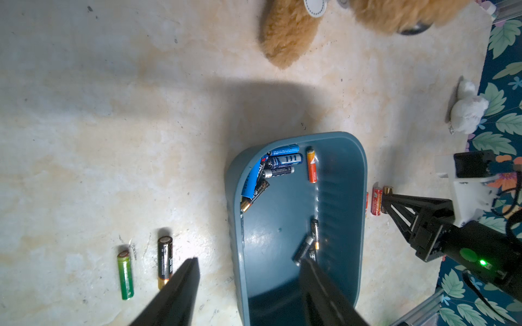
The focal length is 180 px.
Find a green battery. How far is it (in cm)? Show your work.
Pixel: (125, 275)
Endpoints: (122, 251), (128, 298)
Apparent size = √((128 − 122)² + (298 − 251)²) = 47 px
Physical size ≈ 4.5 cm
Depth = focal length × physical size / apparent size = 180 × 4.5 / 47 = 17.2 cm
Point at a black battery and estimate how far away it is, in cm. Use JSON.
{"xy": [164, 261], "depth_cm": 17.9}
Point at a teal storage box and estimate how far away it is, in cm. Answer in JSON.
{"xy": [282, 220], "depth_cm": 24.7}
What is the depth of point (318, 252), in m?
0.280
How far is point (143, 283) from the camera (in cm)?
18.7
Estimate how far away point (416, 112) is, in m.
0.357
